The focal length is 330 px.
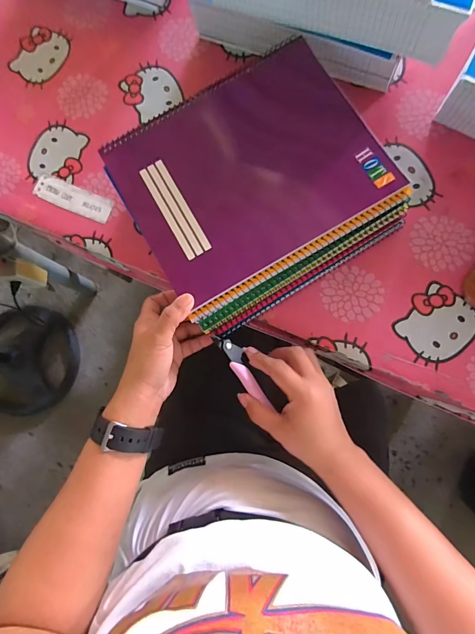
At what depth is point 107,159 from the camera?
13.76 inches

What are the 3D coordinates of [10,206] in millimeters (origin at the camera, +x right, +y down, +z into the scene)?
(-288, -139, 418)

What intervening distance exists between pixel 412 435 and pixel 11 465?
1.418m

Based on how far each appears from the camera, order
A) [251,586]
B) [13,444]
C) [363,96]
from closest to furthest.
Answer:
[251,586]
[363,96]
[13,444]

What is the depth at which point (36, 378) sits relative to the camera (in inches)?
46.00

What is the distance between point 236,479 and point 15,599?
0.201 meters

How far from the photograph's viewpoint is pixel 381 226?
1.140 ft

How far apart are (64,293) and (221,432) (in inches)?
46.60

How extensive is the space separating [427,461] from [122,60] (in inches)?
52.03

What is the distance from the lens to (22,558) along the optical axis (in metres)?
0.275

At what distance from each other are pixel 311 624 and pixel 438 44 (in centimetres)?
48.1

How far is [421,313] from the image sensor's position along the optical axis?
364 millimetres

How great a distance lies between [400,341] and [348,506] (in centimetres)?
17.5

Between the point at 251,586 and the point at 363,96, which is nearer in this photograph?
the point at 251,586

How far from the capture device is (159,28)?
43.7 cm

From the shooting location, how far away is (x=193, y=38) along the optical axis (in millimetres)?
432

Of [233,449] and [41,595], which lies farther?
[233,449]

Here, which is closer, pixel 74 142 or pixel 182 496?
pixel 182 496

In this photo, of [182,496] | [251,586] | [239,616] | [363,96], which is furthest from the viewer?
[363,96]

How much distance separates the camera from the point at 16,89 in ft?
1.442

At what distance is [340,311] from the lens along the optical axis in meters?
0.371

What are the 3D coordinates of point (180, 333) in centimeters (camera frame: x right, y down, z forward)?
(-6.4, 1.9, 37.5)

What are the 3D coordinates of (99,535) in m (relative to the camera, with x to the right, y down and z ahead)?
(-0.119, 0.190, 0.288)
